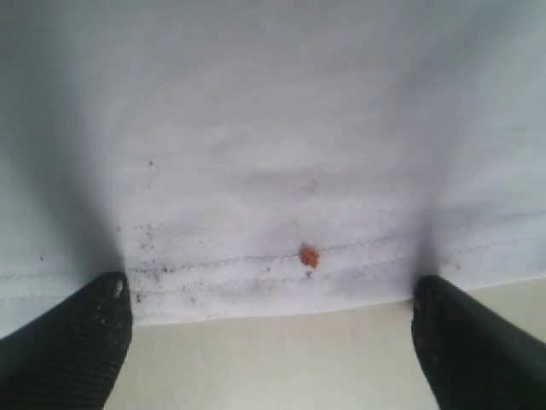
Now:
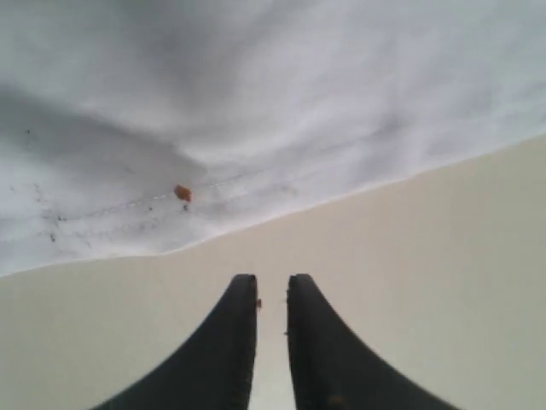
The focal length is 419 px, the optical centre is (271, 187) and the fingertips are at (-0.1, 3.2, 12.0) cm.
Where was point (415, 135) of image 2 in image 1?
out of view
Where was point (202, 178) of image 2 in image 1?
[335, 240]
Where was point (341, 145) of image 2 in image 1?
[526, 213]
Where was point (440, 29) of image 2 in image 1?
out of view
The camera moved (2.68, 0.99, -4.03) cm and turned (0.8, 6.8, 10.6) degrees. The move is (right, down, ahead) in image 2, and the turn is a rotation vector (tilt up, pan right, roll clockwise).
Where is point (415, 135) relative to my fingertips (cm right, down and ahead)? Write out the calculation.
In image 1: out of view, so can't triangulate
Depth ≈ 17.6 cm
Right of the camera = (x - centre x) * depth / focal length = (415 - 271) * 17.6 / 419 = 6.0 cm
Down from the camera = (y - centre y) * depth / focal length = (135 - 187) * 17.6 / 419 = -2.2 cm
Offset = (right, down, depth) - fingertips = (6.0, -2.2, 17.6) - (-0.1, 3.2, 12.0) = (6.1, -5.4, 5.6) cm
Between the fingers? no
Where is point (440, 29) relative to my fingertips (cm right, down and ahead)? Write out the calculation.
In image 1: out of view, so can't triangulate
Depth ≈ 16.4 cm
Right of the camera = (x - centre x) * depth / focal length = (440 - 271) * 16.4 / 419 = 6.6 cm
Down from the camera = (y - centre y) * depth / focal length = (29 - 187) * 16.4 / 419 = -6.2 cm
Offset = (right, down, depth) - fingertips = (6.6, -6.2, 16.4) - (-0.1, 3.2, 12.0) = (6.7, -9.4, 4.4) cm
Between the fingers? no
